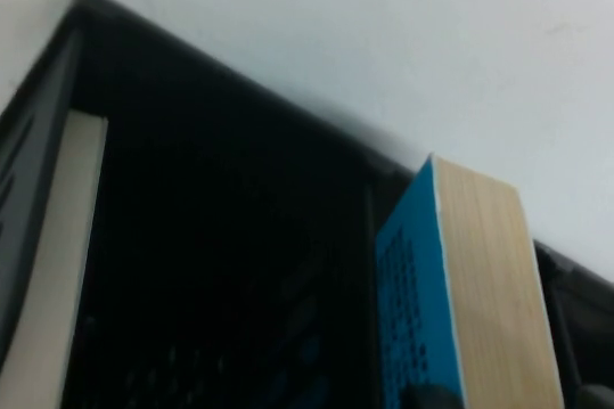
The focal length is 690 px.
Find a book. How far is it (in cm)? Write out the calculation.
Pixel: (463, 321)
Endpoints: (382, 361), (549, 330)
Size in the image = √((549 - 382)² + (361 - 330)²) = 170 px
True size ≈ 3.1 cm
Distance = focal length × true size / size in the image = 690 × 3.1 / 170 = 12.6 cm
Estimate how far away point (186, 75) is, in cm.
14.8
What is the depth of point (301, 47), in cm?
15.0
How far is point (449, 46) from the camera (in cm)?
15.3
